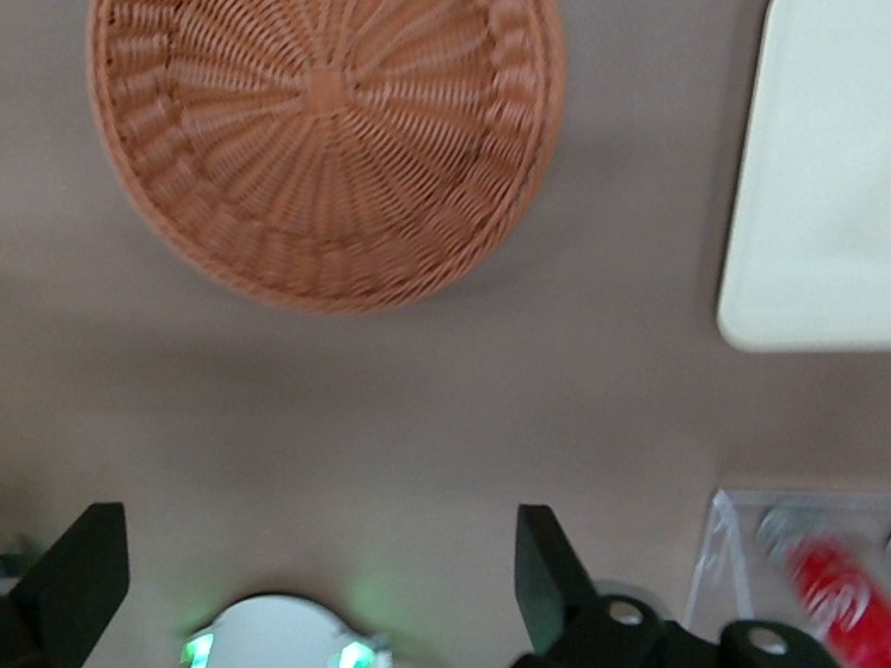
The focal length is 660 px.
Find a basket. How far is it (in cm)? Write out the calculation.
Pixel: (327, 62)
Edges: (94, 98), (561, 98)
Size in pixels = 561 − 94 = 467 px
Real size ≈ 28.8 cm
Distance = focal length × real size / size in pixels = 660 × 28.8 / 467 = 40.7 cm
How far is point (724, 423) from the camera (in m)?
0.537
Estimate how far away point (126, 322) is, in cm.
54.6
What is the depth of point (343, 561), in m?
0.636
